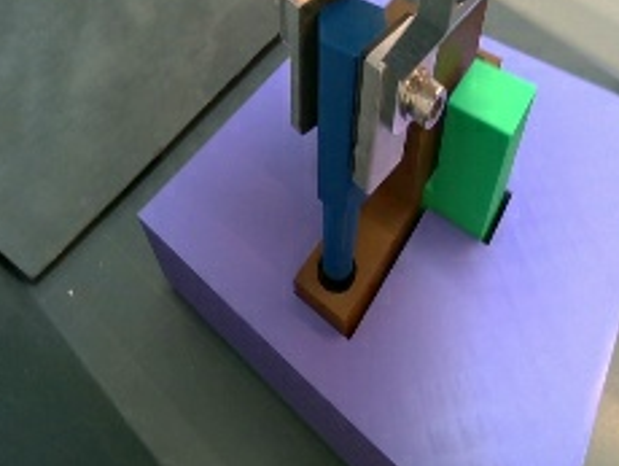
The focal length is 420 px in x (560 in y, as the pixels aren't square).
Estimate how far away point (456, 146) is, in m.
0.198
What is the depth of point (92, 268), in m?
0.292
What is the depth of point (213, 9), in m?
0.365
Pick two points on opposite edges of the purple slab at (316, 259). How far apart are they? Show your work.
Physical span ≈ 24.3 cm
Edge pixels: (144, 213), (615, 339)
Apparent span = √((615 − 144)² + (339 − 213)²) = 488 px
